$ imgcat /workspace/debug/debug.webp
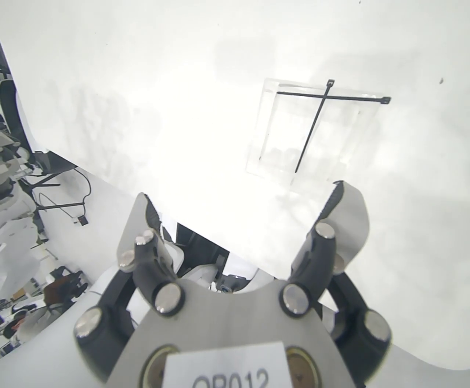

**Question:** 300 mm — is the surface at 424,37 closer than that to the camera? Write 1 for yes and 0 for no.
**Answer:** 1

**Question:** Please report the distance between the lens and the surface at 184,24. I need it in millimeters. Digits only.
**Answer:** 198

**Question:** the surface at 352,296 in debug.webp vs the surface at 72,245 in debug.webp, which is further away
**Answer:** surface at 72,245 in debug.webp

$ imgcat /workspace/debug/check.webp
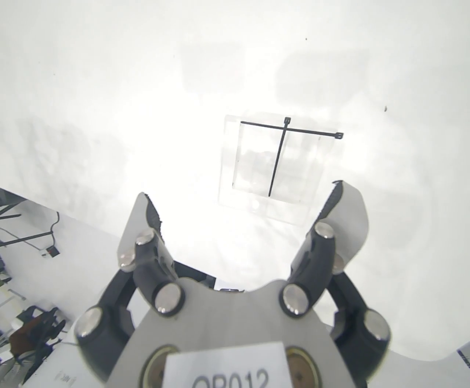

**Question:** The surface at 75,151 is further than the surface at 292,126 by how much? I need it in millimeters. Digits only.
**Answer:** 107

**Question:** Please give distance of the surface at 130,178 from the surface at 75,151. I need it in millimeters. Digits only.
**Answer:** 110

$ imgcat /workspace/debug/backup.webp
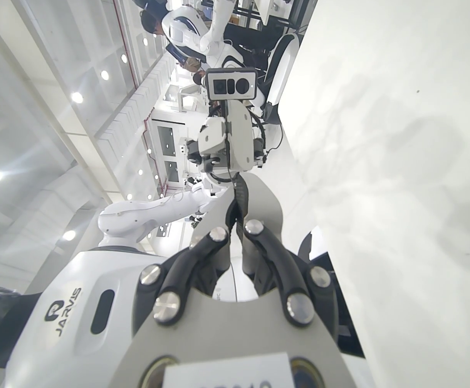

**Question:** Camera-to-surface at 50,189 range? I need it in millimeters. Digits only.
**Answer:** 3120

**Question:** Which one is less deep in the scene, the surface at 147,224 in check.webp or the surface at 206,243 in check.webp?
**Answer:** surface at 147,224 in check.webp

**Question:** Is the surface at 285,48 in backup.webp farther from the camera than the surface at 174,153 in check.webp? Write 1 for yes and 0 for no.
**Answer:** 1

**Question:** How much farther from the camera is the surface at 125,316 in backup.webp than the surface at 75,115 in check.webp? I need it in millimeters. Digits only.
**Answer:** 115

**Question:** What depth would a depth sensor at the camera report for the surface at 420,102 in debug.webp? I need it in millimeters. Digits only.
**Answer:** 141

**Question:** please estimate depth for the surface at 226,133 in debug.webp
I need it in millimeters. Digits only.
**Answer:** 229

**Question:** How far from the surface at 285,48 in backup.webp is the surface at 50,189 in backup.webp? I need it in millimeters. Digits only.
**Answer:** 4052

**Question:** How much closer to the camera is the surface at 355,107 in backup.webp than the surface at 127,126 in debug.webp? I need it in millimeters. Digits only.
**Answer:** 97

